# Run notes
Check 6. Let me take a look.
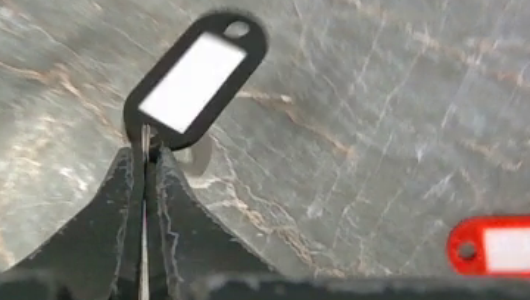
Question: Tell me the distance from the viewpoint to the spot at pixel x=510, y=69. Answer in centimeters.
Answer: Around 23.4 centimetres.

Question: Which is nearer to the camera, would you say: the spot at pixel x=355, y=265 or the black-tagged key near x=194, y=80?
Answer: The black-tagged key near x=194, y=80.

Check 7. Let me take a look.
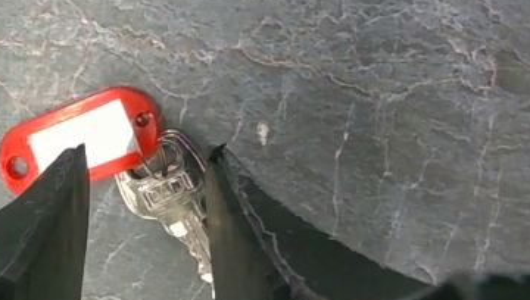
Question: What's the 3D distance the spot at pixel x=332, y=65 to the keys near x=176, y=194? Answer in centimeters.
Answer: Around 5.3 centimetres.

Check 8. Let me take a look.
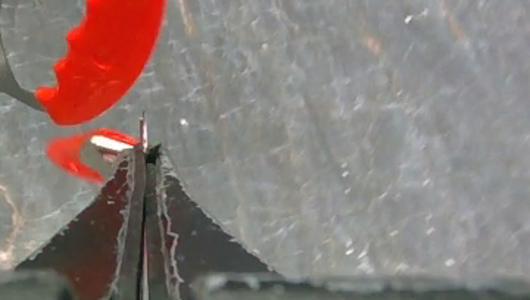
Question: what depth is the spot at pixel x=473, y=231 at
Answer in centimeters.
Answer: Around 53.7 centimetres.

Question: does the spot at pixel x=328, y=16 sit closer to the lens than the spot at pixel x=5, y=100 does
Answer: No.

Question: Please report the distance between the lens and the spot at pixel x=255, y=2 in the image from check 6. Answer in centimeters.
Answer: Around 23.7 centimetres.

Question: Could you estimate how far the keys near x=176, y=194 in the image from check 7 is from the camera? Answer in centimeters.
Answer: Around 17.0 centimetres.

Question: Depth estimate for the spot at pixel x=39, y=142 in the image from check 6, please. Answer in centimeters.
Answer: Around 24.1 centimetres.

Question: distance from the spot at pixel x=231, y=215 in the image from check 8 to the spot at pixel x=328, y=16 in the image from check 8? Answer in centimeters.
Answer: Around 21.4 centimetres.

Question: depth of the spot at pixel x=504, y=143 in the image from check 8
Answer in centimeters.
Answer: Around 58.9 centimetres.

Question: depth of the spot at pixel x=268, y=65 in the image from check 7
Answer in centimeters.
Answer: Around 16.2 centimetres.

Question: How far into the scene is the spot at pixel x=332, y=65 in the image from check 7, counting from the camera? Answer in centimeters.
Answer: Around 16.1 centimetres.

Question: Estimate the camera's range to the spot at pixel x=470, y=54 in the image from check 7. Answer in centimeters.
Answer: Around 15.9 centimetres.

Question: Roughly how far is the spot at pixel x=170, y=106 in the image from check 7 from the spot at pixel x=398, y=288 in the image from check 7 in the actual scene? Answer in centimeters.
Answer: Around 10.3 centimetres.

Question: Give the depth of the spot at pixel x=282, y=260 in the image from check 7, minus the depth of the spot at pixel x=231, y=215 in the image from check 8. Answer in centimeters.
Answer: -37.1 centimetres.

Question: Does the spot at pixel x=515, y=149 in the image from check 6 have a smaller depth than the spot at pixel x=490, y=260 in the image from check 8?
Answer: Yes.

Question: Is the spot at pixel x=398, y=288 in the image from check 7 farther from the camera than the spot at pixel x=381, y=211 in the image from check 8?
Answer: No.

